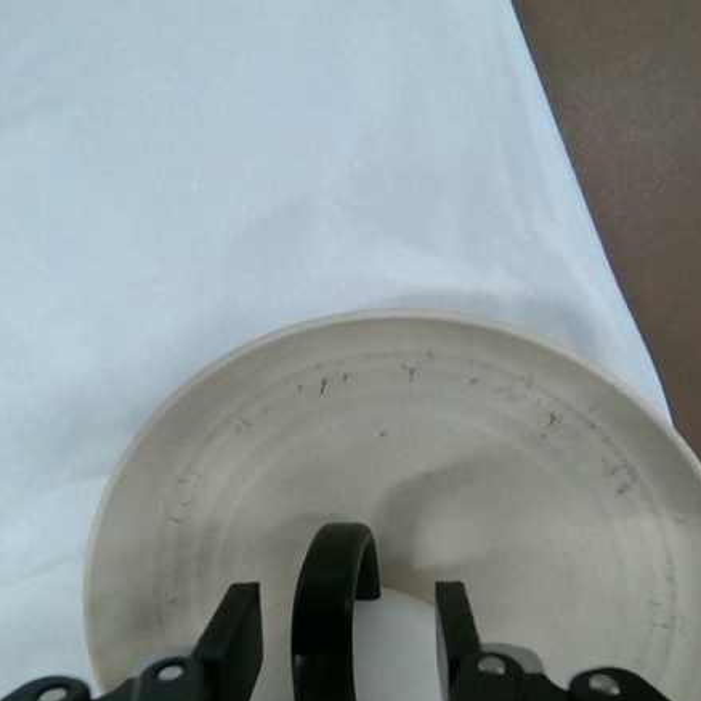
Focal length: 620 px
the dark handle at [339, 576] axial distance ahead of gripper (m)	0.014
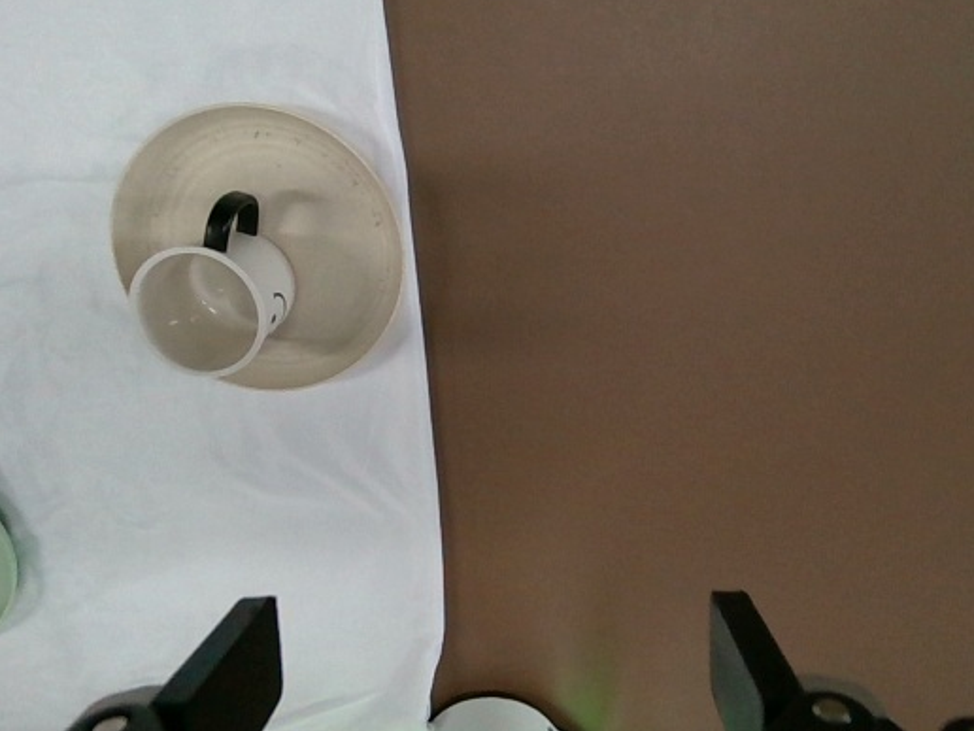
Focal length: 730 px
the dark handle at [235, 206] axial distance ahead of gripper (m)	0.375
